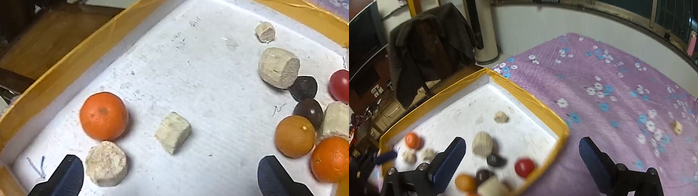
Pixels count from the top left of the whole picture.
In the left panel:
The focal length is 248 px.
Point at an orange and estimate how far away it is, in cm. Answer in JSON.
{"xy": [104, 115], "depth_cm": 15.5}
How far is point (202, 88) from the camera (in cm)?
20.3
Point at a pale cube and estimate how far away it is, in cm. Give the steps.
Pixel: (172, 131)
Edge pixels: (160, 145), (184, 118)
Apparent size = √((184 - 160)² + (145 - 118)²) = 36 px
Physical size ≈ 2.5 cm
Distance from the camera = focal length · physical size / apparent size = 248 · 2.5 / 36 = 17.2 cm
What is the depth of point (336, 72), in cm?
18.9
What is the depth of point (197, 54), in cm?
22.8
